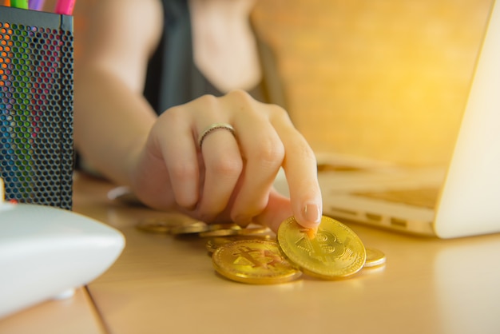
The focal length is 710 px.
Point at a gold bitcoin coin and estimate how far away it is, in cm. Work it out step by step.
Position in the image: (322, 248)
Edges: (277, 236), (365, 260)
Apparent span = √((365 − 277)² + (260 − 236)²) = 91 px
Physical span ≈ 3.9 cm
Depth = focal length × physical span / apparent span = 710 × 3.9 / 91 = 30.4 cm
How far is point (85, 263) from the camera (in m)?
0.251
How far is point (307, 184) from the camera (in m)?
0.318
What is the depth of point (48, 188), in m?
0.327
